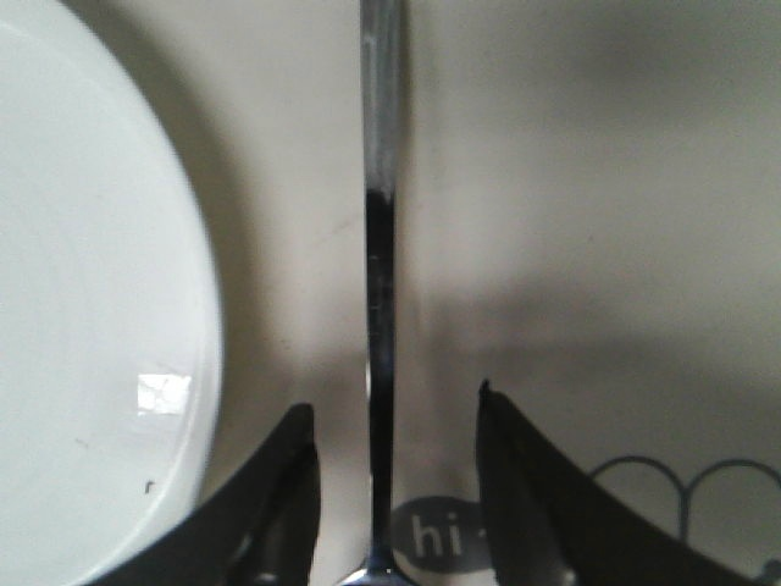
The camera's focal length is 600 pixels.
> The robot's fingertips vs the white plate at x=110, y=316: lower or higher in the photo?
Lower.
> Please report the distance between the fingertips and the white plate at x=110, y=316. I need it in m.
Roughly 0.082m.
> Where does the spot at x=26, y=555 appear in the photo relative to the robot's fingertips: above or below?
Below.
